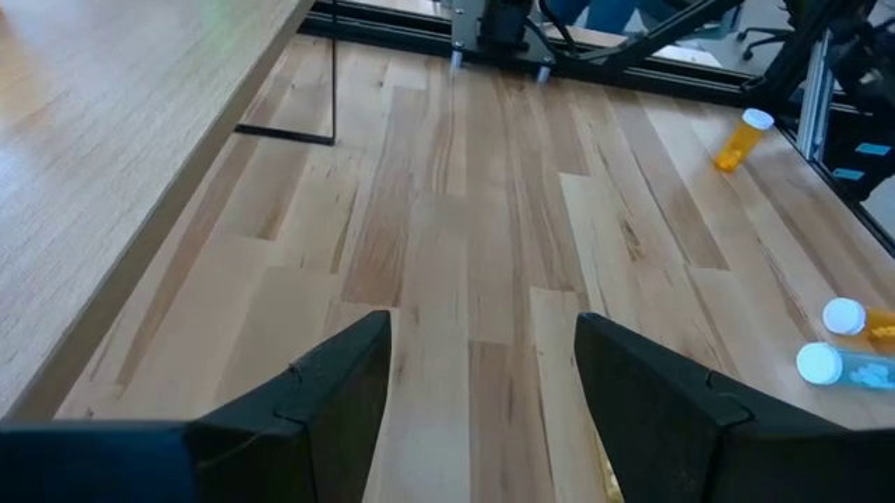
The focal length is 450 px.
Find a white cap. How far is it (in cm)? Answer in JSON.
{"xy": [818, 361], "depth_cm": 29.4}
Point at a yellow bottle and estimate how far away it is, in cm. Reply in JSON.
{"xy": [757, 120], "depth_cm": 43.1}
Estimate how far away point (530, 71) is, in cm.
54.4
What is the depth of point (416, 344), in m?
0.273
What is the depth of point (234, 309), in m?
0.268
